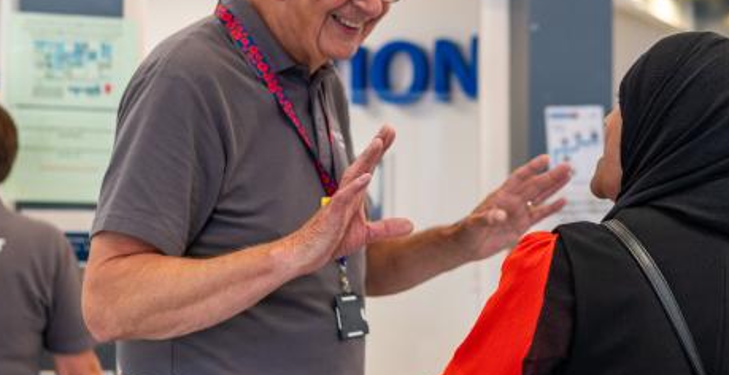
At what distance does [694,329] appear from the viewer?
1.69 meters

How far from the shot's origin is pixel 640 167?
1776mm

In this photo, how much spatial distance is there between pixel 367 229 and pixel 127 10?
222cm

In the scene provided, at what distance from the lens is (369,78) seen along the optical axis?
6.36 metres

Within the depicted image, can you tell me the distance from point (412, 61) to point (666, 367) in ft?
15.3

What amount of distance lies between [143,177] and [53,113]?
80.5 inches

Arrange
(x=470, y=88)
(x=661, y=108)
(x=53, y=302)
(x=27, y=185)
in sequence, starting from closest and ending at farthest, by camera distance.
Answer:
1. (x=661, y=108)
2. (x=53, y=302)
3. (x=27, y=185)
4. (x=470, y=88)

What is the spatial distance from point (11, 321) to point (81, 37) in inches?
43.0

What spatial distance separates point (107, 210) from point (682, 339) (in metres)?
0.83

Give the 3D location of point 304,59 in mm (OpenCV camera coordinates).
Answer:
(-101, -214, 2155)

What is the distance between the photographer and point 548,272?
1701 millimetres

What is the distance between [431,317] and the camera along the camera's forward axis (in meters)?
6.34

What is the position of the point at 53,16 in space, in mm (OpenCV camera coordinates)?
(-903, -497, 3779)

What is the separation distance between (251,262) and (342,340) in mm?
326

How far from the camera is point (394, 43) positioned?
20.6 feet

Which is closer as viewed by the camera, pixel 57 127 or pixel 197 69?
pixel 197 69

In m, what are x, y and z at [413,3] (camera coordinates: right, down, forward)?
(0.24, -0.91, 6.34)

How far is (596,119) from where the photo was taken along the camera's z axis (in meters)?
4.25

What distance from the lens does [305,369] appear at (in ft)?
6.52

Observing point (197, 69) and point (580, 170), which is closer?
point (197, 69)

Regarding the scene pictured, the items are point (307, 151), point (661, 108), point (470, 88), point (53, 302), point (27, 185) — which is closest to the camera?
point (661, 108)

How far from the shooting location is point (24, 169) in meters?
3.78

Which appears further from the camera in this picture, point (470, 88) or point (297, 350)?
point (470, 88)
